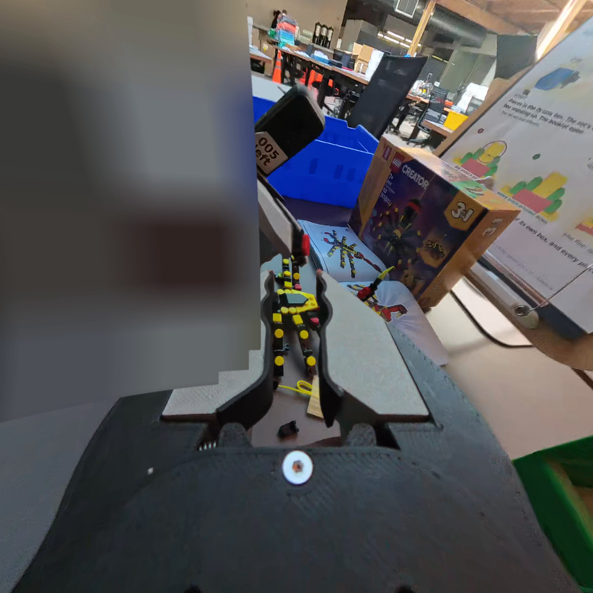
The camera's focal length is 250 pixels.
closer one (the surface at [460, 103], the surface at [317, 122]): surface at [317, 122]
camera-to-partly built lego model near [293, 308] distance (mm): 248
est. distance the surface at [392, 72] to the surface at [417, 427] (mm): 1865
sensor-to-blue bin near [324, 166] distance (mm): 417
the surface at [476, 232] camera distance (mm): 240
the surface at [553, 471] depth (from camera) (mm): 162
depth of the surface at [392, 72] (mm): 1354
